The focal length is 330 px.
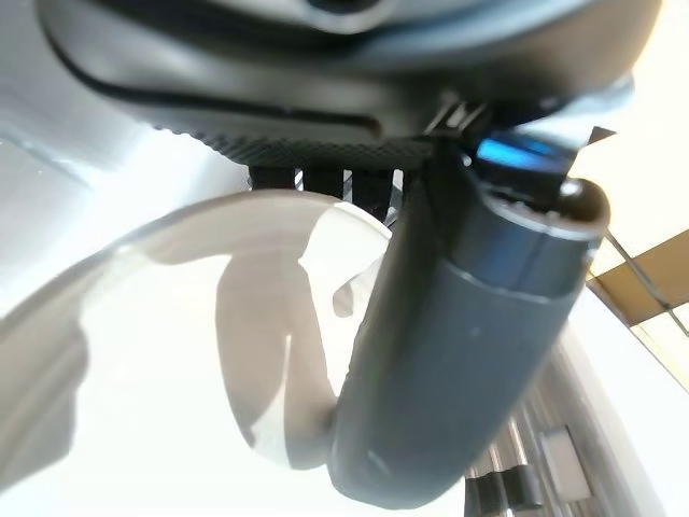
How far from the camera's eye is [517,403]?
65 millimetres

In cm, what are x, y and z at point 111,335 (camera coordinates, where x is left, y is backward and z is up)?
(7.8, -10.6, -1.9)

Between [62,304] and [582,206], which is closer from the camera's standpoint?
[582,206]

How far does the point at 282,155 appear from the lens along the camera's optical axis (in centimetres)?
7.5

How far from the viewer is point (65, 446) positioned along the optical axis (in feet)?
0.32

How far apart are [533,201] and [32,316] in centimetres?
12.4

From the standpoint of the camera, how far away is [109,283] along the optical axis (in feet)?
0.32

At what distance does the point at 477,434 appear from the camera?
0.07 meters

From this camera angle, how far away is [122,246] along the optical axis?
0.313ft

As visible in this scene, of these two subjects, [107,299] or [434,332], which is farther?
[107,299]

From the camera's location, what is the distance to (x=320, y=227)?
4.57 inches

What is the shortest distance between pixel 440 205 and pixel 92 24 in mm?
53

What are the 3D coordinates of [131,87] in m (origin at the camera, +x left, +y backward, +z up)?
(0.034, -0.050, 0.028)

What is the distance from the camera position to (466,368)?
0.06 m

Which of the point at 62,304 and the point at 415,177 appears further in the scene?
the point at 62,304
